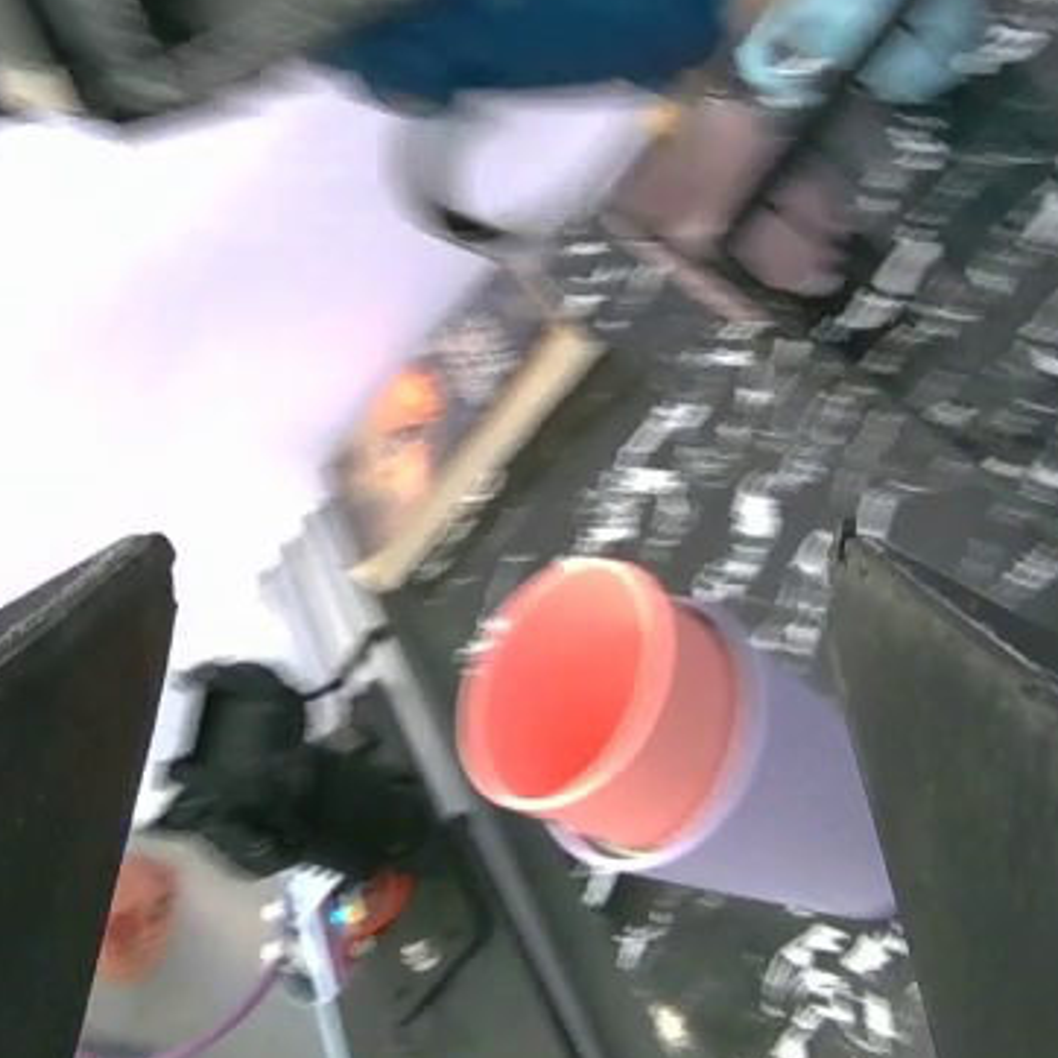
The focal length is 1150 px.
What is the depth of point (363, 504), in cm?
78.5
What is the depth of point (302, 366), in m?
0.827
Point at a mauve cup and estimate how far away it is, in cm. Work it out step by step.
Position in the image: (775, 828)
Endpoints: (639, 871), (757, 653)
Size in the image = √((757 − 639)² + (871 − 653)²) = 248 px
Real size ≈ 7.2 cm
Distance = focal length × real size / size in the image = 1150 × 7.2 / 248 = 33.4 cm
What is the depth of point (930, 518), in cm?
47.0
